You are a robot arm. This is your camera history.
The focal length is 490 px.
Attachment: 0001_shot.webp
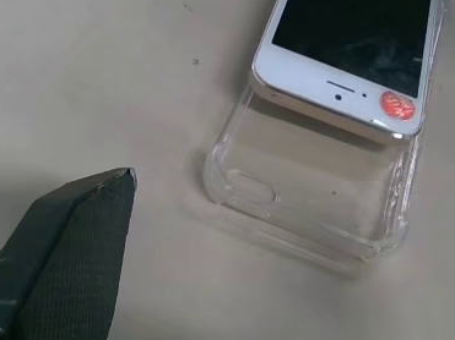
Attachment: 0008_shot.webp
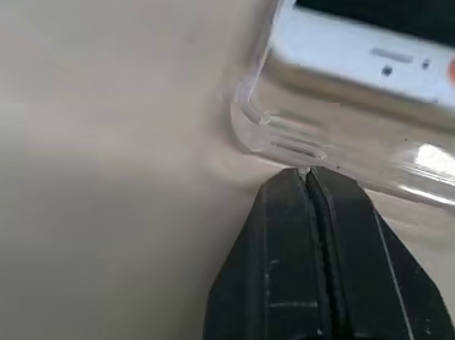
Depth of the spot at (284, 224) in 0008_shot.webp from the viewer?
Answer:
Looks like 7.1 cm.
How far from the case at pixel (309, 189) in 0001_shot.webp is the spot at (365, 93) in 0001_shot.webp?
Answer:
I get 3.6 cm.
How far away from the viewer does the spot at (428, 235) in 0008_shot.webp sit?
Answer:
It's about 9.8 cm away.
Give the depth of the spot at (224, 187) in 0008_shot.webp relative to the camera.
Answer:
About 10.4 cm.
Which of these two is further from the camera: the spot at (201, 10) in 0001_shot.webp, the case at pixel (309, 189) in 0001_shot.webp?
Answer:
The spot at (201, 10) in 0001_shot.webp is more distant.
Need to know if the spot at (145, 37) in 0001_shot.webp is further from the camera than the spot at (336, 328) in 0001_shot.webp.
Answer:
yep
